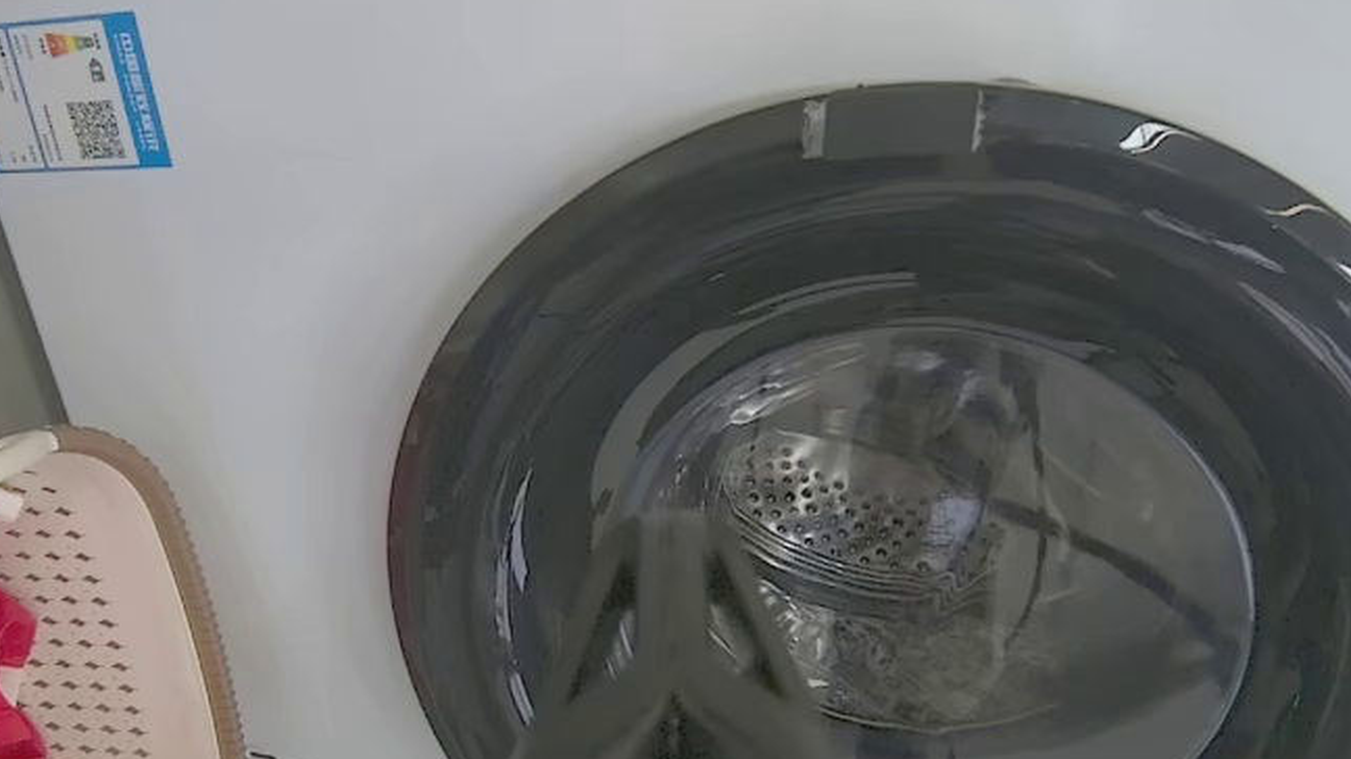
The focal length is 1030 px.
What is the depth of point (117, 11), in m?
0.421
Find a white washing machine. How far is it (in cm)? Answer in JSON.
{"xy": [1237, 282], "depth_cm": 37.0}
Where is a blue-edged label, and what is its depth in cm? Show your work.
Position in the image: (51, 74)
Edges: (50, 19), (64, 170)
Span in the image = √((64 − 50)² + (170 − 19)²) = 152 px
True span ≈ 6.4 cm
Distance from the camera = focal length × true span / span in the image = 1030 × 6.4 / 152 = 43.4 cm
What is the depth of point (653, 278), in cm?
41.6
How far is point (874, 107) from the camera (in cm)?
36.5
